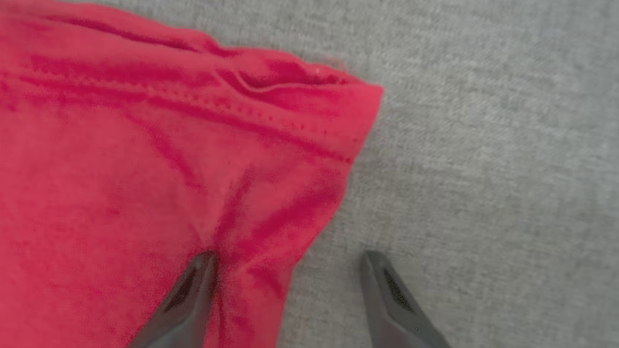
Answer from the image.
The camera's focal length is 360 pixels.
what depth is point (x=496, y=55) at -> 10.4 cm, roughly.
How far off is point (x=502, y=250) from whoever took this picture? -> Around 10.3 cm.
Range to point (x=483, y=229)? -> 10.3 cm or so.
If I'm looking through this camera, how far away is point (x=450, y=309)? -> Close to 10.2 cm.
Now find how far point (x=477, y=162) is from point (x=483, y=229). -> About 1.8 cm.
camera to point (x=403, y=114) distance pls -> Close to 10.3 cm.
